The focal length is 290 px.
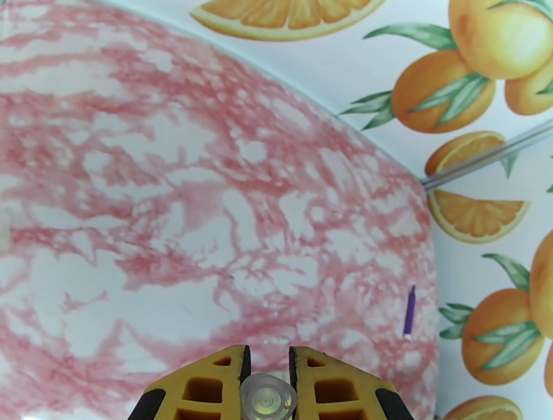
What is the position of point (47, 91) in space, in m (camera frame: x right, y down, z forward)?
(-0.253, -0.139, 0.231)

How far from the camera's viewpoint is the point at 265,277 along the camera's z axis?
34.9cm

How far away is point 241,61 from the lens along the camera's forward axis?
44.2 cm

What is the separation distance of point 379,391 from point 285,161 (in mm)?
390

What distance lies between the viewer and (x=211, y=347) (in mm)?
279

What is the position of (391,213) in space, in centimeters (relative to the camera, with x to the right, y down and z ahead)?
(26.2, 0.0, 59.8)

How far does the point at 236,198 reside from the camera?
35.8 centimetres

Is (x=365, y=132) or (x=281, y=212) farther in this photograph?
(x=365, y=132)

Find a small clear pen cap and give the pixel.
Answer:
[268,399]

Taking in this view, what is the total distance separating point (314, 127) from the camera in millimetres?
507

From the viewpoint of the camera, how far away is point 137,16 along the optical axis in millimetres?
334

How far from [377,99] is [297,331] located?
476mm

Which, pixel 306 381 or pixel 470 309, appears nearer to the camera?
pixel 306 381

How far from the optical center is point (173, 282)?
0.278m

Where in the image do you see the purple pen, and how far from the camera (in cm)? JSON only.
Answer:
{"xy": [410, 310], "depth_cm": 53.4}

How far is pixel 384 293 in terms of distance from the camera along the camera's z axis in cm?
49.7

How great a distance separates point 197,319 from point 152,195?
0.446 ft

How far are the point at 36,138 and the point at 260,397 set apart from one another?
1.020 feet

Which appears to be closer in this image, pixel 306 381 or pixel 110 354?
pixel 306 381
